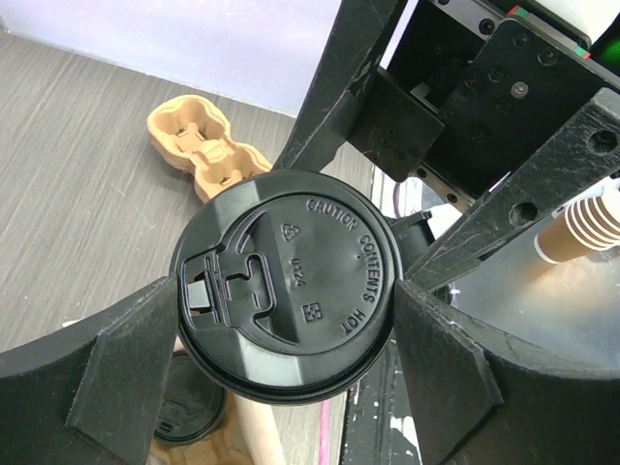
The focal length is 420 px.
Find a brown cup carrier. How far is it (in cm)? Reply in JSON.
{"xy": [190, 128], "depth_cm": 66.0}
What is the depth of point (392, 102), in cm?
19.2
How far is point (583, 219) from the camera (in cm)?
62.9
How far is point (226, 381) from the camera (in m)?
0.141
